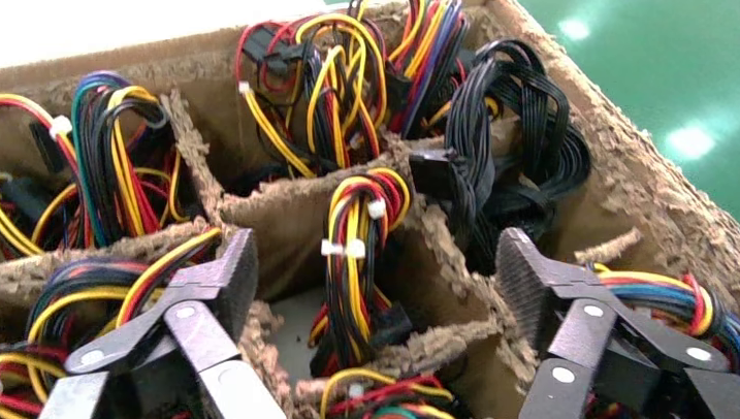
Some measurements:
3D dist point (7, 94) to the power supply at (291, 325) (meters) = 0.156
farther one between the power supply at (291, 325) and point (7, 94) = power supply at (291, 325)
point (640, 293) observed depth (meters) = 0.162
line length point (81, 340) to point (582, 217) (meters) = 0.233
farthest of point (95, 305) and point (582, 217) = point (582, 217)
